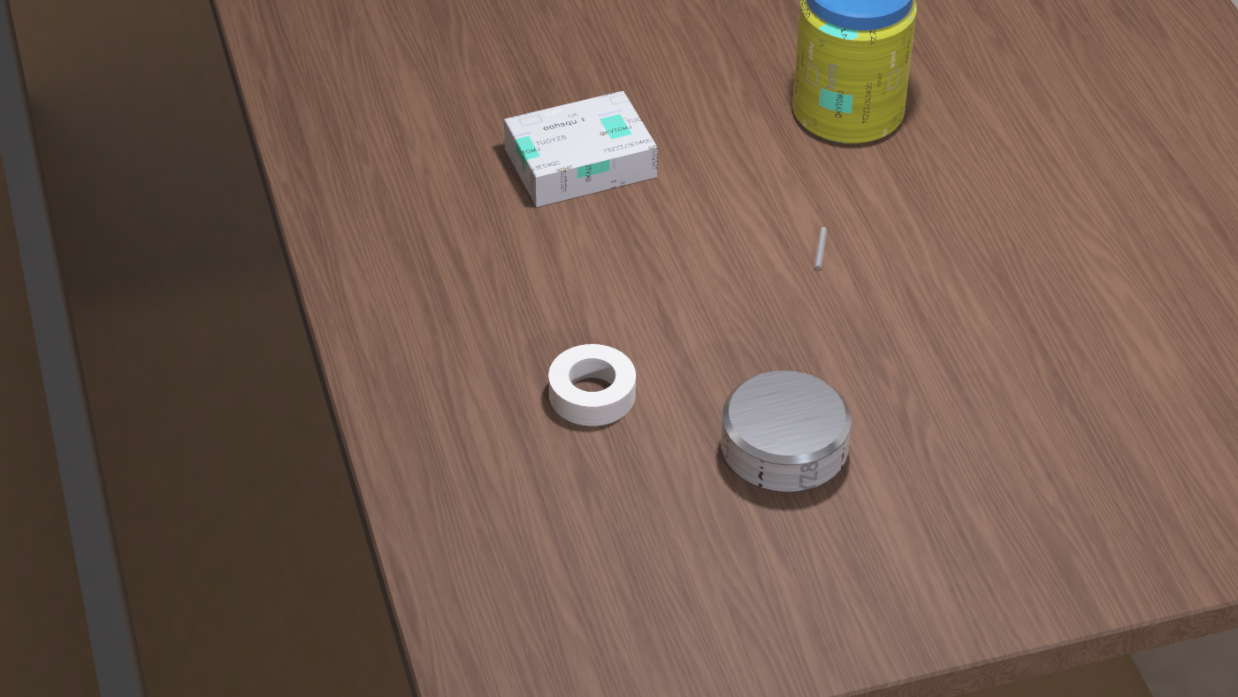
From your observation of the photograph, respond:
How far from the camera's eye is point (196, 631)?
8.708ft

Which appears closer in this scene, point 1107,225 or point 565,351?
point 565,351

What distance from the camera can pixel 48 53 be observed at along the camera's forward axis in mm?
3355

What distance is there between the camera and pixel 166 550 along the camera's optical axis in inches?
107.66

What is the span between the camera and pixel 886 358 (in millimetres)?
1704

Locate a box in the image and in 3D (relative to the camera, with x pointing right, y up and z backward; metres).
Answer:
[580, 148], at (-0.028, 0.147, -1.812)

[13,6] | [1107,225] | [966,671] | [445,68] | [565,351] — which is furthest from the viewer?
[13,6]

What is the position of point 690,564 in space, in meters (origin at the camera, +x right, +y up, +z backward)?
(0.045, -0.138, -1.572)

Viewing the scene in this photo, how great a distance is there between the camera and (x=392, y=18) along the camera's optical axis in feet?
6.461

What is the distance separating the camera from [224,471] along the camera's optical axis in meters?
2.819

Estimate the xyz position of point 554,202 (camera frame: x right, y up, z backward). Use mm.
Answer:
(-47, 108, -1814)

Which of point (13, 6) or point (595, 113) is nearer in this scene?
point (595, 113)

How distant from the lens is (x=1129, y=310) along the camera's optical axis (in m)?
1.740

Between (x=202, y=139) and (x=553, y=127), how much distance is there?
4.896ft

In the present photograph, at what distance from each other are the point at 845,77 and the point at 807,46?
0.120 ft

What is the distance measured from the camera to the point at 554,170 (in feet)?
5.887

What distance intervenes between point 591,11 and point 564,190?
229 millimetres

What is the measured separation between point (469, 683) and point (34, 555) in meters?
1.346
